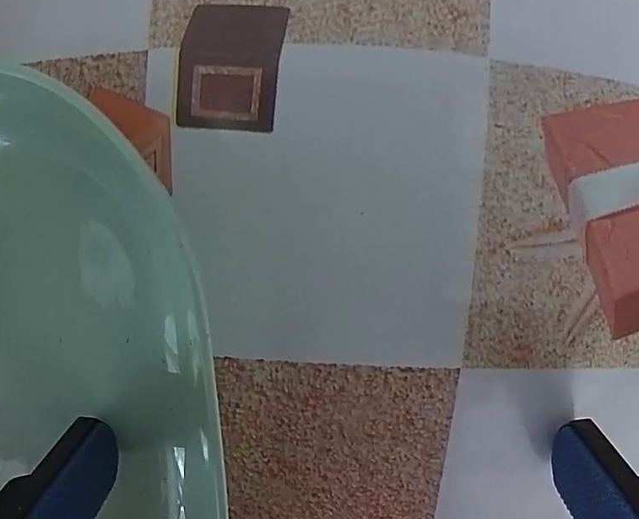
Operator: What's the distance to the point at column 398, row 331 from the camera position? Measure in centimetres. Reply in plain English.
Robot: Estimated at 19.0 cm.
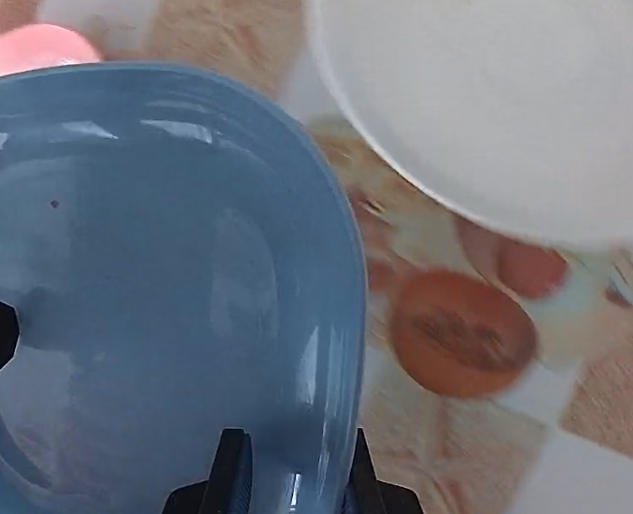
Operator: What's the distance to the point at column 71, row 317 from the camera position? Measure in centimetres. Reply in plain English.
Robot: Estimated at 13.0 cm.
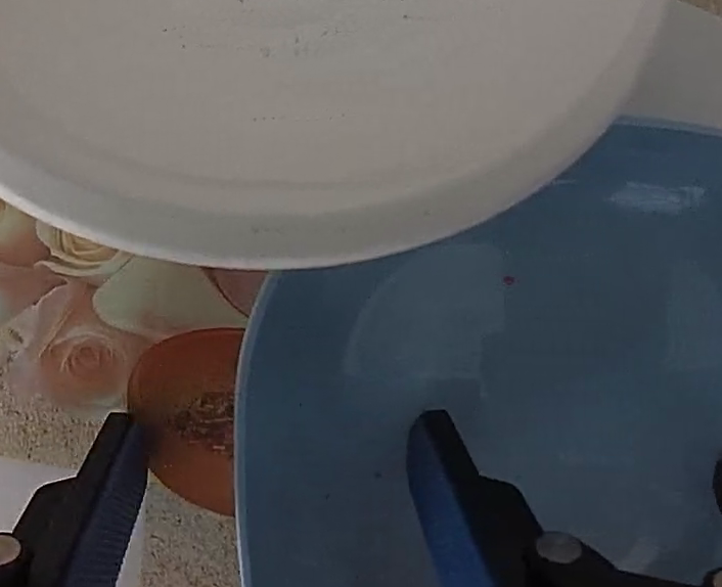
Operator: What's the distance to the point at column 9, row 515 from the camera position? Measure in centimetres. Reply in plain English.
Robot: Estimated at 9.1 cm.
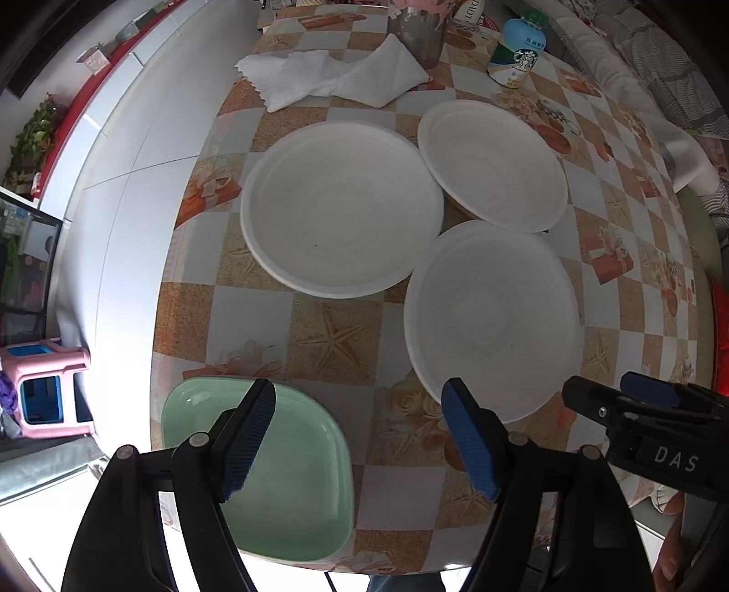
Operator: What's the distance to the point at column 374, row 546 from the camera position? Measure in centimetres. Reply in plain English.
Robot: Estimated at 17.4 cm.
